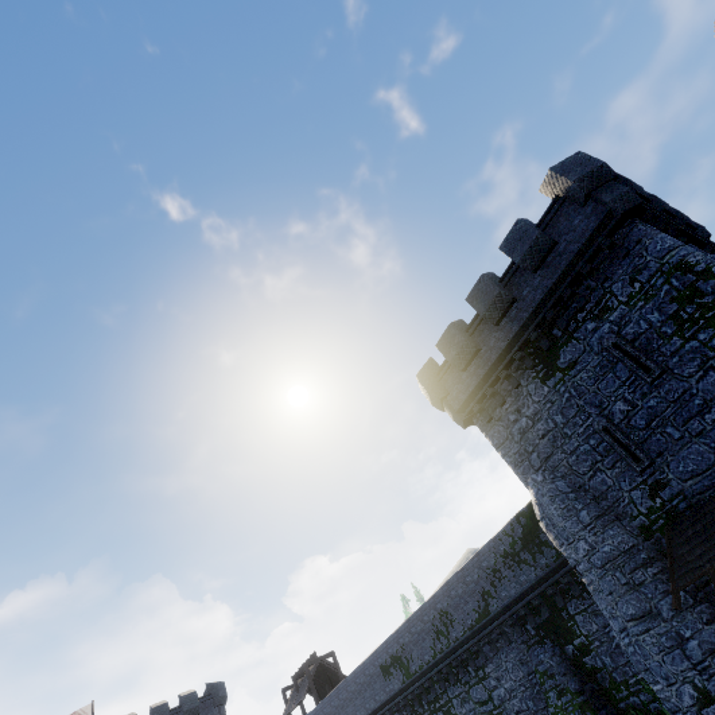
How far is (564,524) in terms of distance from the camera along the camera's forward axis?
15154 mm

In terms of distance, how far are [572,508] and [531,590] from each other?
6.84 meters

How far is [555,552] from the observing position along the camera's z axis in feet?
61.3

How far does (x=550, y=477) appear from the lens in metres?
16.2

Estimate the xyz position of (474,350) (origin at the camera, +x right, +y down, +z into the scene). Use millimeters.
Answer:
(4956, -292, 18391)

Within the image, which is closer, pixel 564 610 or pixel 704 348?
pixel 704 348

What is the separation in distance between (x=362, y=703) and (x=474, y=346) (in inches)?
1035

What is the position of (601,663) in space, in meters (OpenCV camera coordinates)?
(9.81, 12.33, 17.50)

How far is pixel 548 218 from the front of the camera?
636 inches

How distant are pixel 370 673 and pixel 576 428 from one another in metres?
23.3

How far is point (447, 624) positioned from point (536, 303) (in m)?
17.9

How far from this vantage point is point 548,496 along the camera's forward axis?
15917mm

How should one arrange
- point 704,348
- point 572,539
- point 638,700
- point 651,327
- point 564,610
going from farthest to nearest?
point 564,610, point 638,700, point 572,539, point 651,327, point 704,348

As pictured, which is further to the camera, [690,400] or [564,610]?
[564,610]

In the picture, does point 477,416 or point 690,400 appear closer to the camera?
point 690,400

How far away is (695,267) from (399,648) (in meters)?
25.5

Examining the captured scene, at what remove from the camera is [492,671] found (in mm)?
21549

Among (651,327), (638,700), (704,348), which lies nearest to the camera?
(704,348)

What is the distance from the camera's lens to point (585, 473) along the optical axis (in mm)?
15282

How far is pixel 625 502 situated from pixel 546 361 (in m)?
5.42

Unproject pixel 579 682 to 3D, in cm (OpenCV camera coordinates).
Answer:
(916, 1341, 1791)

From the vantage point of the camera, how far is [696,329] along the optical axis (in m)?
12.9

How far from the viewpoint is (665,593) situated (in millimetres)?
12808
